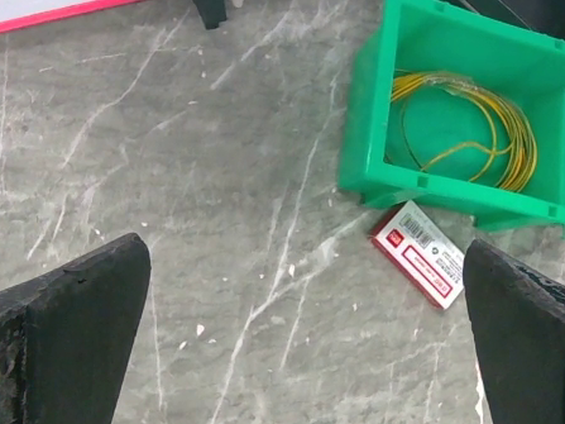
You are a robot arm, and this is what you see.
To hold on to the neat yellow coil for as long as possible while panning, which way should the camera go, left or right?
Options: left | right
right
Which sideways direction, right or left, would not bring the gripper nearer to the neat yellow coil as the camera sees it?
Options: left | right
left
If someone looks at this photo as it is, which side, left or right, should they search for the glossy plastic green bin at (432, 37)?
Options: left | right
right
